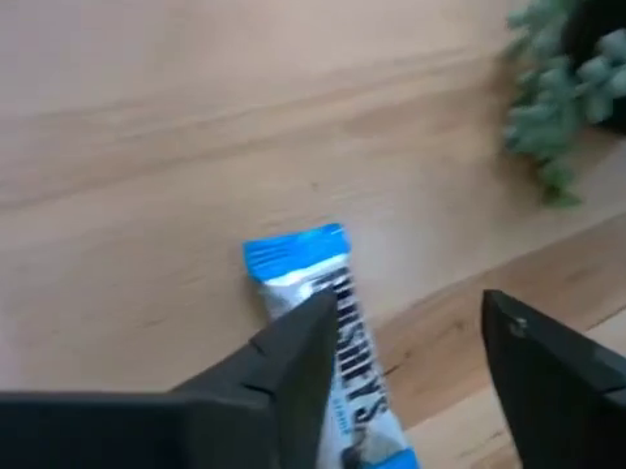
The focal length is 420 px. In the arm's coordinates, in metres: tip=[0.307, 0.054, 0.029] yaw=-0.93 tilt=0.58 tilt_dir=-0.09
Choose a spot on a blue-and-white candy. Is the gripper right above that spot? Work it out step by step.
Blue-and-white candy: at (298, 258)
Going straight down, the gripper lands at: (357, 300)
Gap right in the picture ≈ -0.023 m
Gap up in the picture ≈ 0.014 m
Picture right, in the arm's axes = (cos(yaw), sin(yaw)) = (cos(-0.93), sin(-0.93)) = (0.598, -0.802)
Picture up, in the arm's axes = (-sin(yaw), cos(yaw)) = (0.802, 0.598)
Move = gap right × picture right + gap up × picture up = -0.023 × (0.598, -0.802) + 0.014 × (0.802, 0.598) = (-0.003, 0.027) m
Target = tip + move = (0.307, 0.054) + (-0.003, 0.027) = (0.304, 0.081) m
Distance to move = √((-0.003)² + 0.027²) = 0.027 m
Lined up (within 0.02 m)? 0.027 ≥ 0.02, so no
